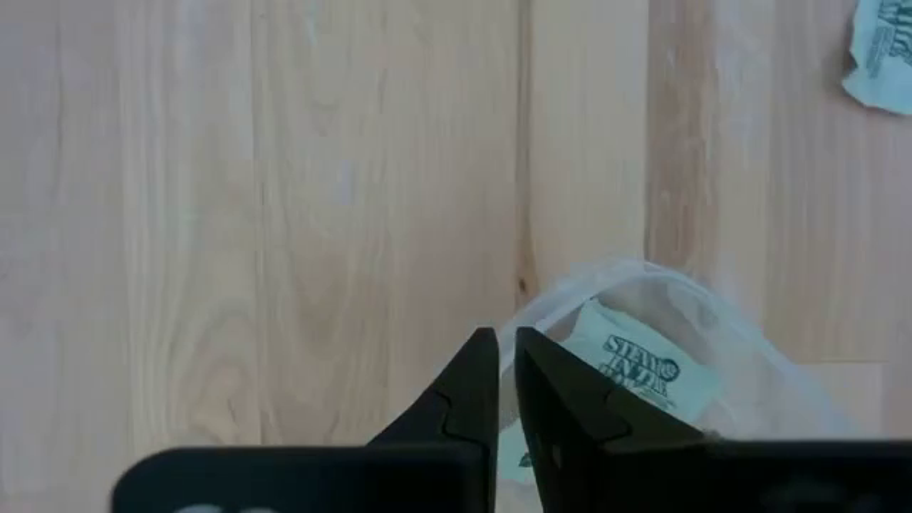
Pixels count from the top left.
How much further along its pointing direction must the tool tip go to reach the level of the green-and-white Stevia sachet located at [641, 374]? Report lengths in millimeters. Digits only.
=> 40
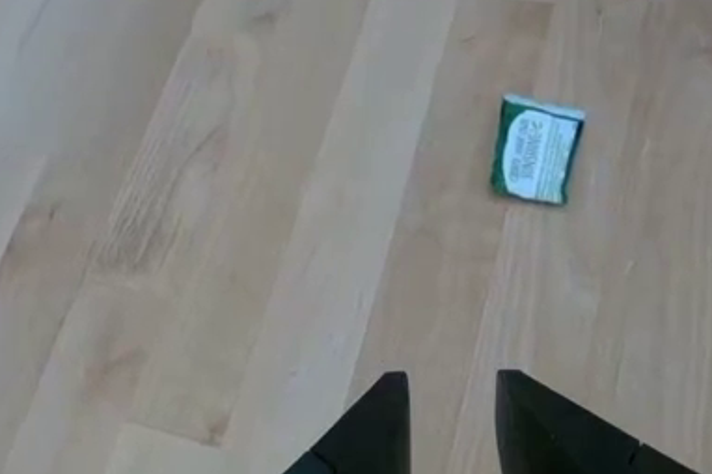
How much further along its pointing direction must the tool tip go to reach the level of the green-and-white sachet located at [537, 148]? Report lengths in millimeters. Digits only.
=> 186
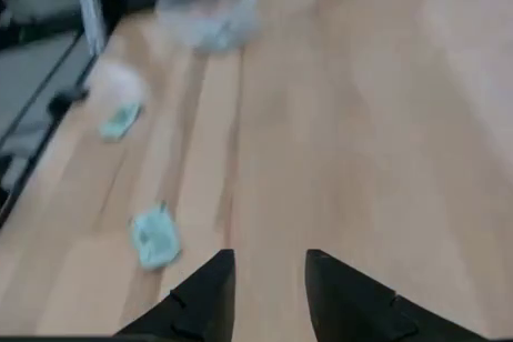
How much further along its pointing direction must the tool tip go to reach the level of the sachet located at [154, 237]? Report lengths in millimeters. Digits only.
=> 153
